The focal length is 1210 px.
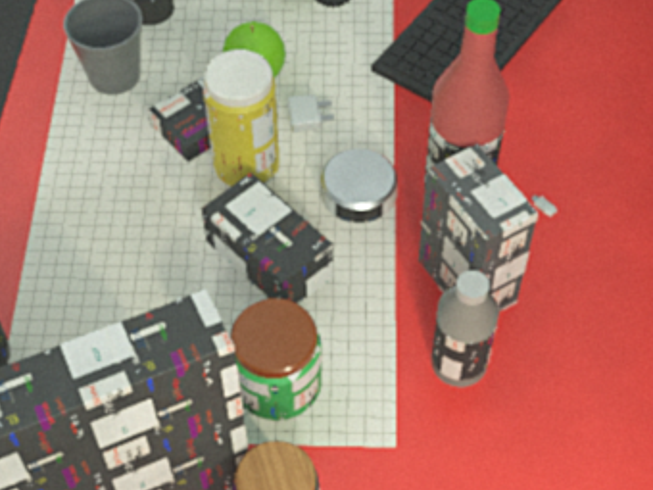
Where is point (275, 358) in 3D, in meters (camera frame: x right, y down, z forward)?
(-0.048, 0.107, 1.135)

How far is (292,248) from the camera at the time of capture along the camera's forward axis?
1250mm

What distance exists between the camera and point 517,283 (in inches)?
49.19

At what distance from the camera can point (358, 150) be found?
1360 mm

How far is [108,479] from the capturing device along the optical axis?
3.313 feet

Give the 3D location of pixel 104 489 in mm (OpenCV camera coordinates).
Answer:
(-187, 206, 1020)

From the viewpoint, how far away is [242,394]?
1.19 meters

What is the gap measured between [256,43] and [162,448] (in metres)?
0.57

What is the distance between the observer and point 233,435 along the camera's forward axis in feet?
3.44

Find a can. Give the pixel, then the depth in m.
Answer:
[358, 185], 1.332 m

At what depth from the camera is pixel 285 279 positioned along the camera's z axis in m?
1.23

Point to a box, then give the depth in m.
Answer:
(267, 241), 1.256 m

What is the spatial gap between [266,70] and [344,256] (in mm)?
218

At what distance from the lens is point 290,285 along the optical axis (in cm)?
124.3
